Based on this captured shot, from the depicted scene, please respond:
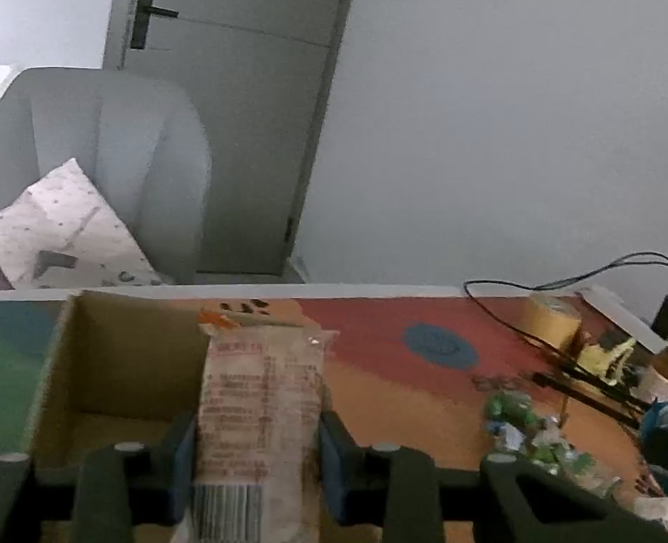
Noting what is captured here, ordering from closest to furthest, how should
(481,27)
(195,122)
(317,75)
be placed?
1. (195,122)
2. (481,27)
3. (317,75)

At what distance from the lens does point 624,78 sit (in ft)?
3.12

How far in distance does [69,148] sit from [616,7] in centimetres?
119.6

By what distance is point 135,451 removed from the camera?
9.9 cm

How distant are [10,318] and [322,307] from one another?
337 millimetres

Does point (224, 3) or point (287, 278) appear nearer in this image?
point (224, 3)

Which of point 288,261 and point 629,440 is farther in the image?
point 288,261

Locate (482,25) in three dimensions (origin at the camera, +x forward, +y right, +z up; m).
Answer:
(1.315, 0.423, 0.670)

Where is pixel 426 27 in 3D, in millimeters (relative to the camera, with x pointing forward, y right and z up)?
(1522, 306, 754)

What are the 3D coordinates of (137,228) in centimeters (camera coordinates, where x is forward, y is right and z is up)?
(103.5, -39.9, 9.0)

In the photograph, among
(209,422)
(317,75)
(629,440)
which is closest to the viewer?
(209,422)

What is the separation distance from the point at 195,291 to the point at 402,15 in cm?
143.5

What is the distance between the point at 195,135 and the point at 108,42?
2.997 ft

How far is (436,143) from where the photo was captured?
1.50 metres

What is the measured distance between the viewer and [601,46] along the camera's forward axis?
99.2 centimetres

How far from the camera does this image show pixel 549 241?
3.775ft

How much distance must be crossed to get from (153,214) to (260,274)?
128.4 cm

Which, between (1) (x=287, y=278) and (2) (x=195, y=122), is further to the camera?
(1) (x=287, y=278)

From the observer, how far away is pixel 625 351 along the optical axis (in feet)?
1.97

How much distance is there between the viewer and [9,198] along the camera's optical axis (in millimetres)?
861

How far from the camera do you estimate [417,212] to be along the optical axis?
62.19 inches

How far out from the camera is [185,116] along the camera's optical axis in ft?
3.35

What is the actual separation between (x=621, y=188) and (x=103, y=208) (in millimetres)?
1044
